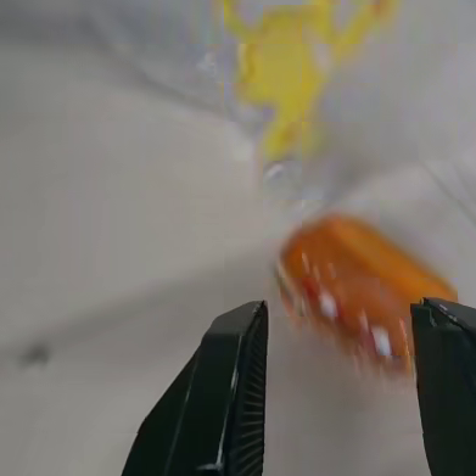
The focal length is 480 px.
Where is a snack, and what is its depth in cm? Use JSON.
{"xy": [357, 290], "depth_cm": 16.9}
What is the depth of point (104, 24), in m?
0.247
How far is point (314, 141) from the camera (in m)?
0.244
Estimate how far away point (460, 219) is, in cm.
24.7
